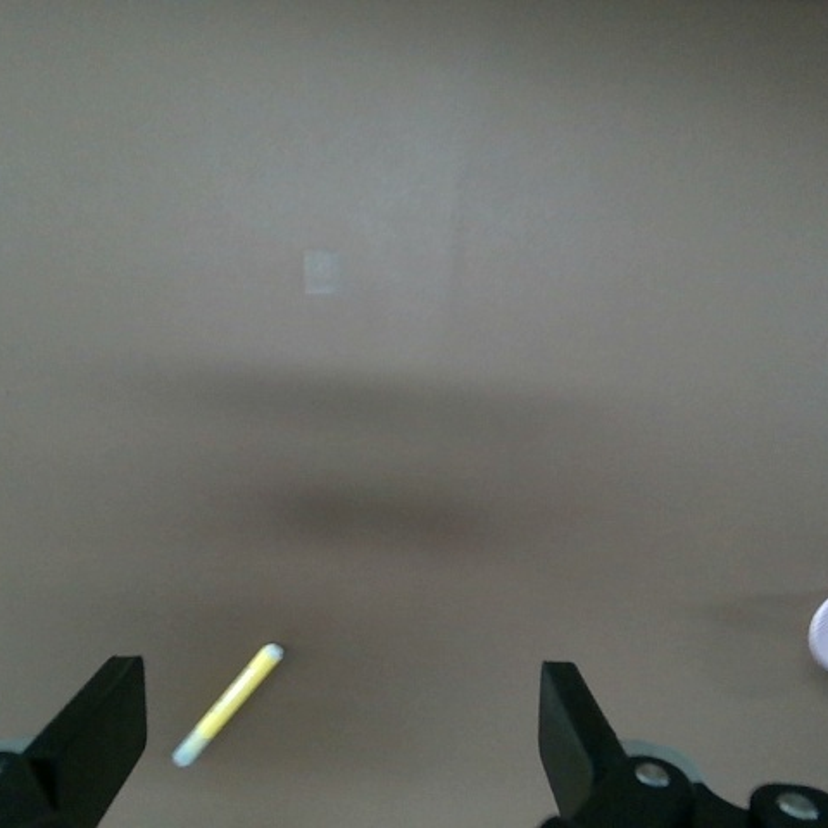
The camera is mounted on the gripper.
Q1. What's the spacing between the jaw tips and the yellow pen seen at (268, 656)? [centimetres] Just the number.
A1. 39.6

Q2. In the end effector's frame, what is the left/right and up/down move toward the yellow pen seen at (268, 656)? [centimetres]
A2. 8.5 left / 15.6 down

